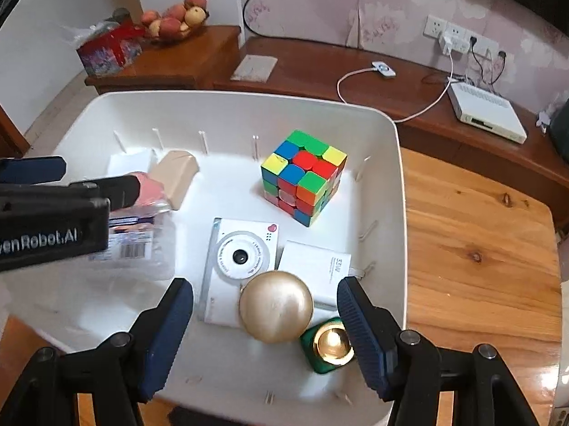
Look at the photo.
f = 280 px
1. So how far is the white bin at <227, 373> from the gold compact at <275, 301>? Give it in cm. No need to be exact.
8 cm.
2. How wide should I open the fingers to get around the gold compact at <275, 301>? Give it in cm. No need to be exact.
5 cm.
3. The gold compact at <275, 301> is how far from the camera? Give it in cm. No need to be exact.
19 cm.
